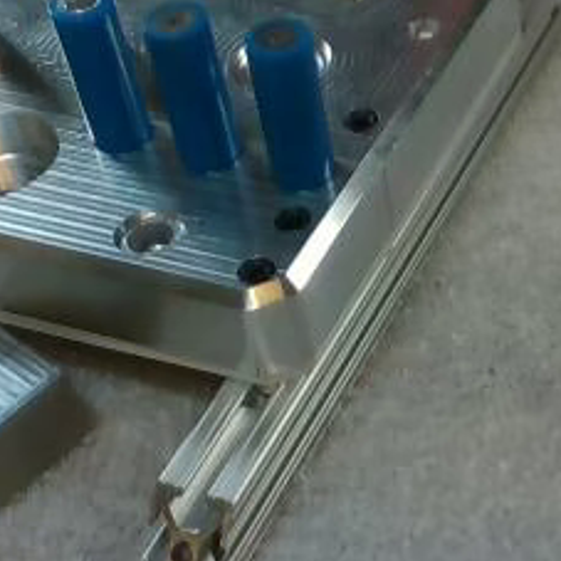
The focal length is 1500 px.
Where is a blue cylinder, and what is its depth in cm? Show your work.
Position in the image: (102, 63)
Edge pixels: (75, 80), (134, 60)
Size in pixels = √((134 − 75)² + (80 − 60)²) = 62 px
Real size ≈ 1.7 cm
Depth = focal length × real size / size in pixels = 1500 × 1.7 / 62 = 41.1 cm
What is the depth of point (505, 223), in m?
0.49
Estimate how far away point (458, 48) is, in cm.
47.5
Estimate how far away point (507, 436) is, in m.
0.43
